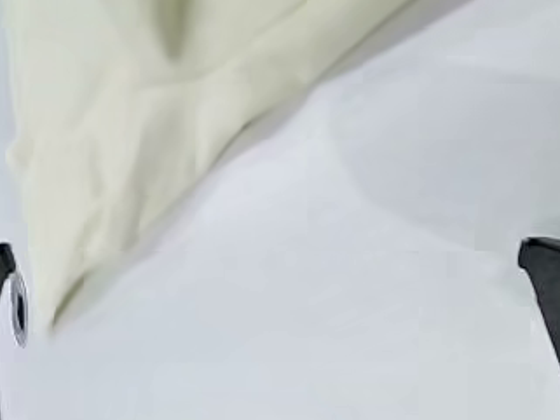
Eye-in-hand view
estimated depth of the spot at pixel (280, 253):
15.9cm
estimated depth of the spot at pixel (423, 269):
11.6cm
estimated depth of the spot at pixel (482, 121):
10.4cm
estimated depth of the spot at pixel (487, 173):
10.3cm
